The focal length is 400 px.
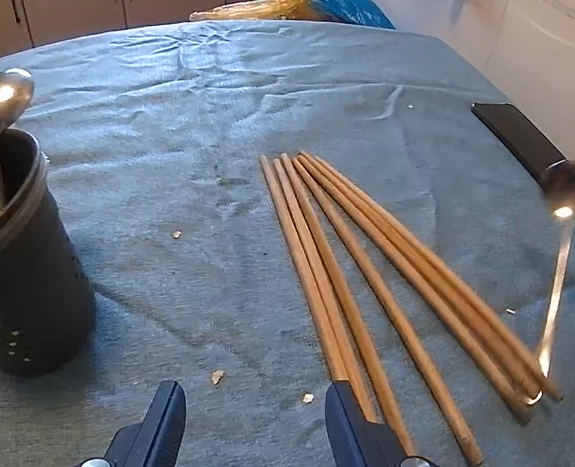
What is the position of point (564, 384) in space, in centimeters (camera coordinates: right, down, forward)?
(18.3, 8.9, 20.0)

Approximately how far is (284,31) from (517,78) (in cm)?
39.2

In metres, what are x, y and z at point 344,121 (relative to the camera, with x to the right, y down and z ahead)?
(0.053, -0.103, 0.357)

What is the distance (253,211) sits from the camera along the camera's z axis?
0.266 metres

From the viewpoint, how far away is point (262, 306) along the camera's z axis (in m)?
0.218

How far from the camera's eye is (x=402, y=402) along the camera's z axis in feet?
0.613

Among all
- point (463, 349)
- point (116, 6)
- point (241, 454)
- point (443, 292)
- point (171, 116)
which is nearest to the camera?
point (241, 454)

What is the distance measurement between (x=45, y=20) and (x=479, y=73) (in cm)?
142.8

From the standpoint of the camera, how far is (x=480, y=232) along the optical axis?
0.282 metres

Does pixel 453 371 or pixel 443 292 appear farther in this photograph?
pixel 443 292

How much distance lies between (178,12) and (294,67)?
115.3 centimetres

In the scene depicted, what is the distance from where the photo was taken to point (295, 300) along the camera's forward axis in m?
0.223

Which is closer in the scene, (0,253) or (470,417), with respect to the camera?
(0,253)

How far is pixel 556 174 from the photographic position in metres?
0.224

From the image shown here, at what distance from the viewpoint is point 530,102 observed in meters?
0.544

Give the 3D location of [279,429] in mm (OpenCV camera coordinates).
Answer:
(-3, 92, 172)

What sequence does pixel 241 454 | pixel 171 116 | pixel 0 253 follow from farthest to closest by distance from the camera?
pixel 171 116 > pixel 241 454 > pixel 0 253

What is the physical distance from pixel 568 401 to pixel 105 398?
10.79 inches

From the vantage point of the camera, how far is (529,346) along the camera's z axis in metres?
0.218

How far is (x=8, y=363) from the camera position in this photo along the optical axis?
6.17 inches

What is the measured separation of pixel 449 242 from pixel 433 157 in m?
0.102

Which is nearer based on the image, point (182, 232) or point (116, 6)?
point (182, 232)

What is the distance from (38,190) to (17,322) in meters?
0.059
